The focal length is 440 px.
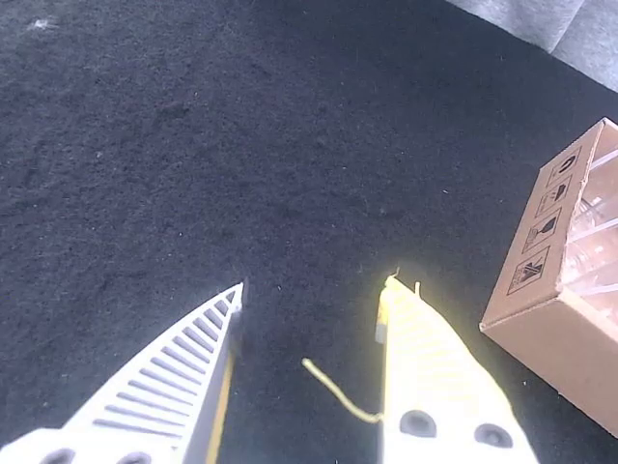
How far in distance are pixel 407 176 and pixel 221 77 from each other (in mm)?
125

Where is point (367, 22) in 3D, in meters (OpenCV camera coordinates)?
(0.051, -0.152, 0.328)

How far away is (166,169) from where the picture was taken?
0.22 m

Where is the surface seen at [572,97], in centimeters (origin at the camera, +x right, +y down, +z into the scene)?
(22.7, -10.8, 36.6)

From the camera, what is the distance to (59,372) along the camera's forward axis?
0.16 metres

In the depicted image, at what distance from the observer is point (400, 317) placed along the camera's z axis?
0.12 metres

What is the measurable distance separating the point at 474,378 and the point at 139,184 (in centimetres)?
16.9

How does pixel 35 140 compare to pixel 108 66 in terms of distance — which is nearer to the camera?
pixel 35 140

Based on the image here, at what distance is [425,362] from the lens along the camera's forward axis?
0.10 metres

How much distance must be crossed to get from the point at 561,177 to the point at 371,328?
6.26 inches

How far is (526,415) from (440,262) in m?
0.08

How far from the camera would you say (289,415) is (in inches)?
6.95

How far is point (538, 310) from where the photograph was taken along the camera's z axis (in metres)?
0.19

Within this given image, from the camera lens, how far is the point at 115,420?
0.08 meters

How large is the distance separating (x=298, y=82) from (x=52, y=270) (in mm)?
176

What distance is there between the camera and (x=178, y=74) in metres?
0.25

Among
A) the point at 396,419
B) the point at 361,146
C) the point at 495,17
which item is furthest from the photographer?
the point at 495,17

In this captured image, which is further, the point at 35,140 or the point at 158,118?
the point at 158,118

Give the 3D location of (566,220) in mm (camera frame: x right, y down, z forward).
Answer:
(132, -3, 218)

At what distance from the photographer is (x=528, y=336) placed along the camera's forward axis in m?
0.20

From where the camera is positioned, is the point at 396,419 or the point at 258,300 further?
the point at 258,300

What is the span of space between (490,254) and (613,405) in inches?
3.60

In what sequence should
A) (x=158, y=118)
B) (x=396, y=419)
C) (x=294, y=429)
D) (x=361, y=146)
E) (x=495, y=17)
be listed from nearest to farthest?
(x=396, y=419) → (x=294, y=429) → (x=158, y=118) → (x=361, y=146) → (x=495, y=17)
